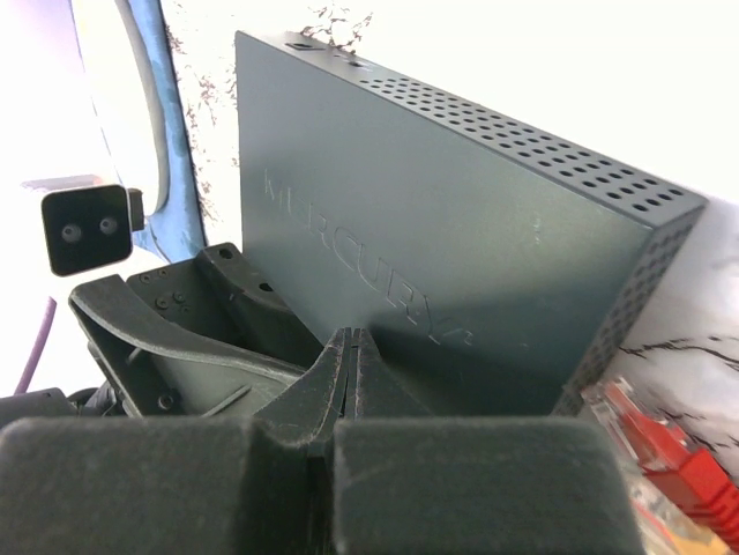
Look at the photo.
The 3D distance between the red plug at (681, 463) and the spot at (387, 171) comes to 93 millimeters.
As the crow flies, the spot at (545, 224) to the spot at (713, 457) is 66 millimeters.
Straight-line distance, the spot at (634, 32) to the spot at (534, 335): 63 millimeters.
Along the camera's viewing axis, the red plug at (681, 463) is 93 millimeters out.
